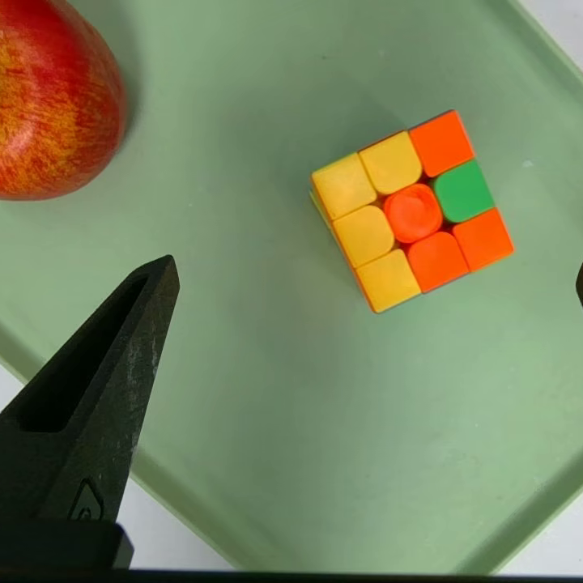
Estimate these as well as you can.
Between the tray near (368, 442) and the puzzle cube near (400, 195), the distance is 12.6 cm.
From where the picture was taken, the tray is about 25.3 cm away.
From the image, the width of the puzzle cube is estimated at 5.6 cm.
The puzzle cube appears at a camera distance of 18.5 cm.
